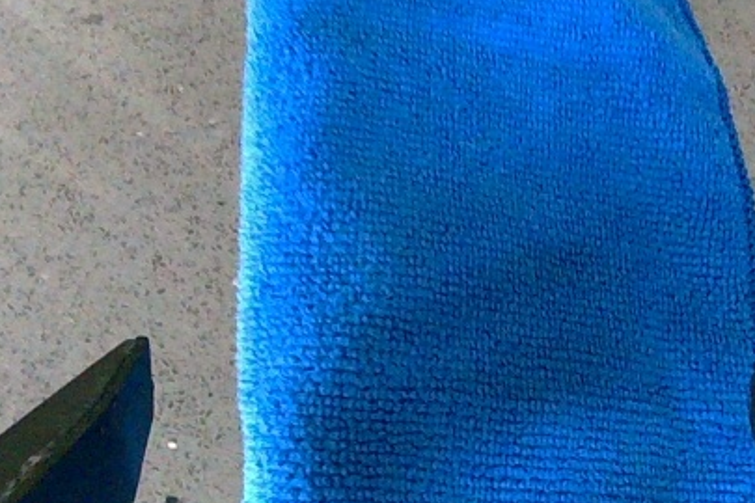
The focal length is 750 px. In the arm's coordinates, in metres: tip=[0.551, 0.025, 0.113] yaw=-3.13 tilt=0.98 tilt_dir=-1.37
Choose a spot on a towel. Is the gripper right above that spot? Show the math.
Towel: at (504, 304)
Spot straight below the gripper: (474, 411)
Offset right in the picture ~ 0.006 m
Offset up in the picture ~ 0.021 m
Picture right, in the arm's axes = (cos(yaw), sin(yaw)) = (cos(-3.13), sin(-3.13)) = (-1.000, -0.012)
Picture up, in the arm's axes = (-sin(yaw), cos(yaw)) = (0.012, -1.000)
Move = offset right * picture right + offset up * picture up = 0.006 * (-1.000, -0.012) + 0.021 * (0.012, -1.000) = (-0.006, -0.021) m
Goal = tip + move = (0.551, 0.025) + (-0.006, -0.021) = (0.545, 0.004) m
Length of the move = sqrt((-0.006)**2 + (-0.021)**2) = 0.022 m
Lined up (within 0.02 m)? 0.022 >= 0.02, so no
